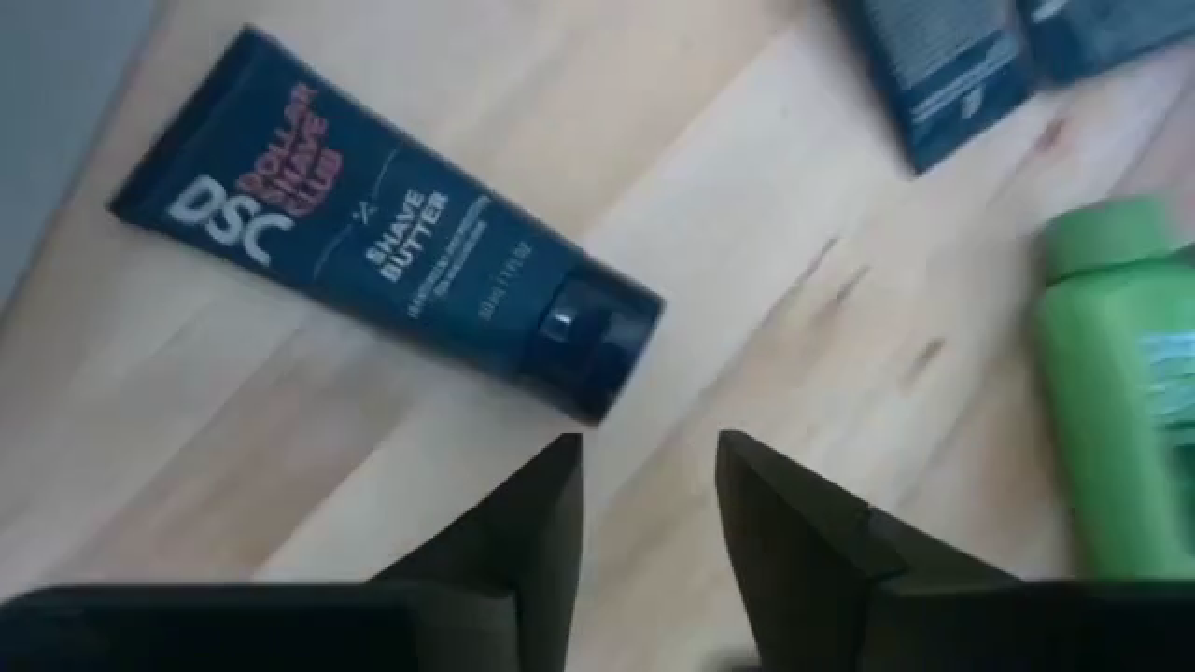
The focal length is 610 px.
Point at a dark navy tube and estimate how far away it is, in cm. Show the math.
Pixel: (281, 178)
Edge pixels: (178, 117), (610, 404)
Size in pixels = √((610 − 178)² + (404 − 117)²) = 519 px
Actual size ≈ 10.1 cm
Distance from the camera = focal length × actual size / size in pixels = 610 × 10.1 / 519 = 11.9 cm
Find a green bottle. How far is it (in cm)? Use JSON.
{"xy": [1117, 301], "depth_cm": 13.3}
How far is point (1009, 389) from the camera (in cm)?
15.2
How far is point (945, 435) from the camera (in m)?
0.147
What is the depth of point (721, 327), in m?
0.140
